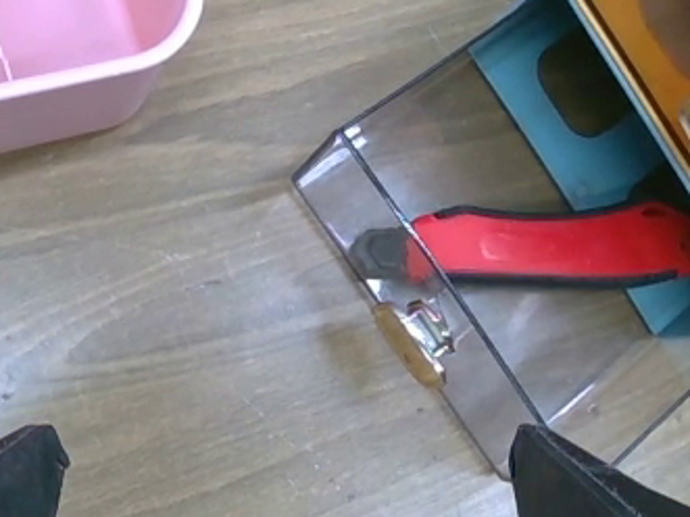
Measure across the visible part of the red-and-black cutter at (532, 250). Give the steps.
Real span ≈ 3.0 cm
Edges: (532, 213), (532, 284)
Span in pixels = 284 - 213 = 71 px
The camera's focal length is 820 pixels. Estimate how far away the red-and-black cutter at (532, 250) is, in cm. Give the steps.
Distance from the camera = focal length × real span / span in pixels = 820 × 3.0 / 71 = 34.6 cm
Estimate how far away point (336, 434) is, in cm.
33.9
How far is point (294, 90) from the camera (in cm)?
34.5
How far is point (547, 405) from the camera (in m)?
0.37
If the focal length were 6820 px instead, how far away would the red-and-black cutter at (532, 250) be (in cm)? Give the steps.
Distance from the camera = focal length × real span / span in pixels = 6820 × 3.0 / 71 = 288.2 cm
